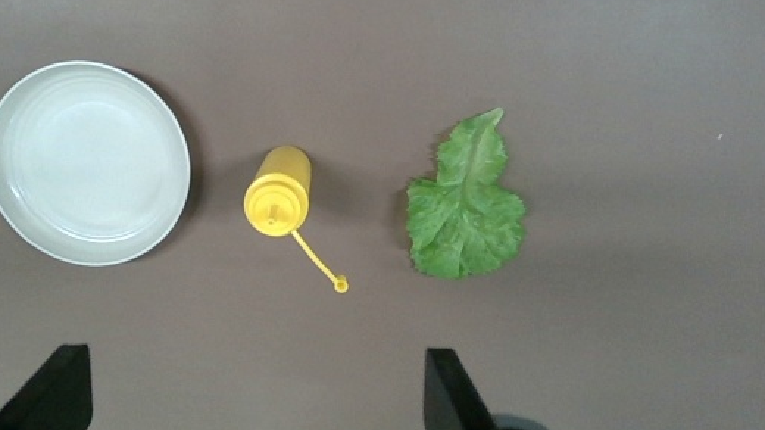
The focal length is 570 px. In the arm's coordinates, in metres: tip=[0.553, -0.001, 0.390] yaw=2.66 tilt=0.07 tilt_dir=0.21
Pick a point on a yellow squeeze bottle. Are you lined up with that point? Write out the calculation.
Yellow squeeze bottle: pixel (278, 192)
Where the gripper would land: (303, 169)
Error right in the picture ≈ -0.015 m
Error up in the picture ≈ -0.006 m
Picture right, in the arm's axes = (cos(yaw), sin(yaw)) = (cos(2.66), sin(2.66)) = (-0.886, 0.463)
Picture up, in the arm's axes = (-sin(yaw), cos(yaw)) = (-0.463, -0.886)
Move = error right × picture right + error up × picture up = -0.015 × (-0.886, 0.463) + (-0.006) × (-0.463, -0.886) = (0.016, -0.002) m
Target = tip + move = (0.553, -0.001) + (0.016, -0.002) = (0.569, -0.003) m
Length of the move = √(0.016² + (-0.002)²) = 0.016 m
Lined up (within 0.02 m)? 0.016 < 0.02, so yes
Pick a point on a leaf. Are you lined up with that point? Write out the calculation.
Leaf: pixel (465, 221)
Where the gripper would land: (303, 169)
Error right in the picture ≈ 0.151 m
Error up in the picture ≈ -0.064 m
Picture right, in the arm's axes = (cos(yaw), sin(yaw)) = (cos(2.66), sin(2.66)) = (-0.886, 0.463)
Picture up, in the arm's axes = (-sin(yaw), cos(yaw)) = (-0.463, -0.886)
Move = error right × picture right + error up × picture up = 0.151 × (-0.886, 0.463) + (-0.064) × (-0.463, -0.886) = (-0.104, 0.127) m
Target = tip + move = (0.553, -0.001) + (-0.104, 0.127) = (0.449, 0.126) m
Length of the move = √((-0.104)² + 0.127²) = 0.164 m
Lined up (within 0.02 m)? 0.164 ≥ 0.02, so no
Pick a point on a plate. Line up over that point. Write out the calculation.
Plate: pixel (86, 152)
Where the gripper would land: (303, 169)
Error right in the picture ≈ -0.215 m
Error up in the picture ≈ 0.002 m
Picture right, in the arm's axes = (cos(yaw), sin(yaw)) = (cos(2.66), sin(2.66)) = (-0.886, 0.463)
Picture up, in the arm's axes = (-sin(yaw), cos(yaw)) = (-0.463, -0.886)
Move = error right × picture right + error up × picture up = -0.215 × (-0.886, 0.463) + 0.002 × (-0.463, -0.886) = (0.190, -0.101) m
Target = tip + move = (0.553, -0.001) + (0.190, -0.101) = (0.743, -0.102) m
Length of the move = √(0.190² + (-0.101)²) = 0.215 m
Lined up already (within 0.02 m)? 0.215 ≥ 0.02, so no
